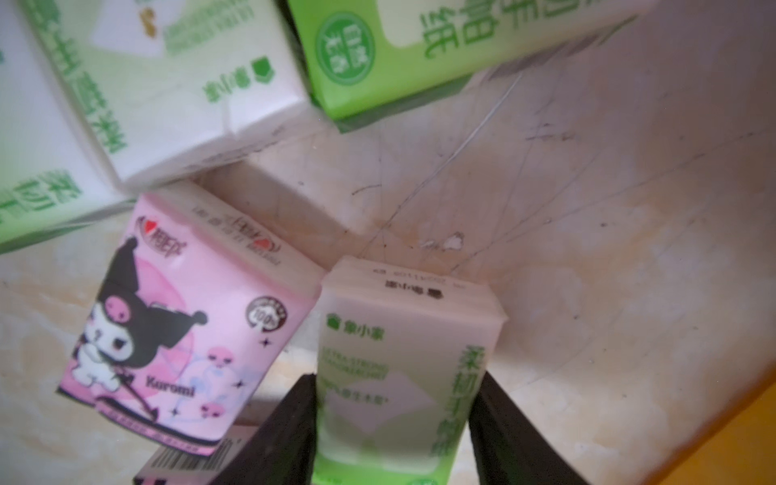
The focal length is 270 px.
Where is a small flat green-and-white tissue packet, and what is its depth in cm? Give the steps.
Location: (402, 336)
Edge pixels: (317, 368), (473, 400)
Span in the image = sqrt((473 - 317)^2 + (400 - 368)^2) = 159 px
Actual span: about 4.5 cm
Depth = focal length * actual span / span in the image = 270 * 4.5 / 159 = 7.6 cm
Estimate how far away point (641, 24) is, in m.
0.08
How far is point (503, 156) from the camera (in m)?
0.09
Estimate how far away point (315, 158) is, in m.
0.09
